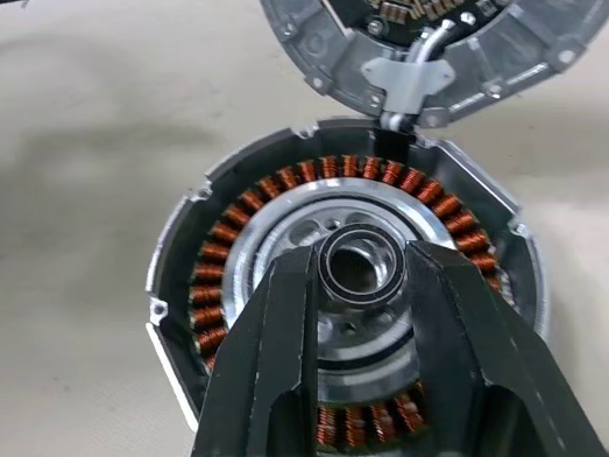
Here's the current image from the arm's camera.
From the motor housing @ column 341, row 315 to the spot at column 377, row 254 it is 1.7 cm.
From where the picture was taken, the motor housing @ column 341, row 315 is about 10.2 cm away.
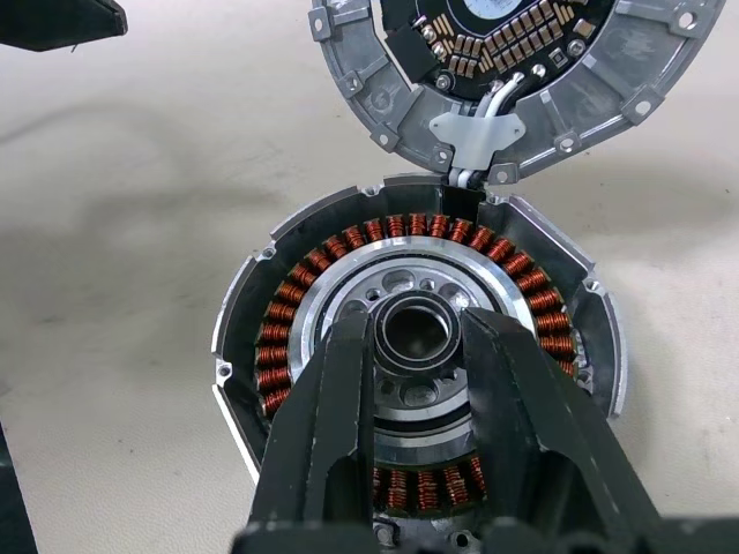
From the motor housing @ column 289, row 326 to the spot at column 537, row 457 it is 7.2 cm.
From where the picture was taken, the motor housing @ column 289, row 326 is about 11.8 cm away.
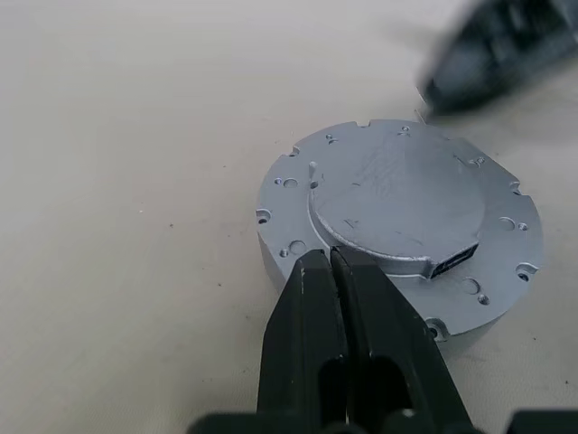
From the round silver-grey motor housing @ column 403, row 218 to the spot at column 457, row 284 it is 2.4 cm.
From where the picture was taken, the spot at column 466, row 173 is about 12.5 cm away.
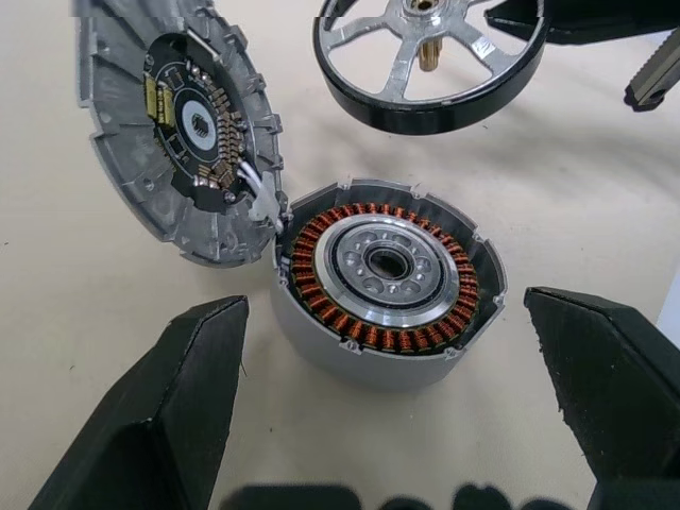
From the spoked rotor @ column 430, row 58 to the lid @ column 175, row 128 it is 10.9 cm.
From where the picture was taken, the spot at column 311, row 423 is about 13.0 cm away.
